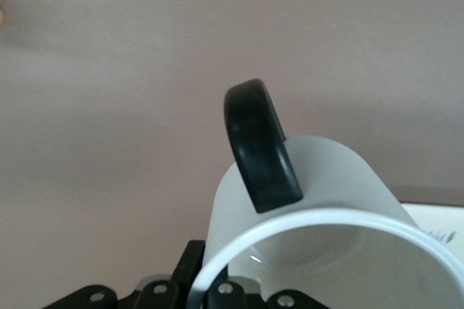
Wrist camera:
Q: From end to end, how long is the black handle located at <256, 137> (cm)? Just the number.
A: 4.3
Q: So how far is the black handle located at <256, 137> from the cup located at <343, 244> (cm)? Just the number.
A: 11.7
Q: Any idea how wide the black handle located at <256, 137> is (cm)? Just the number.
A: 1.7
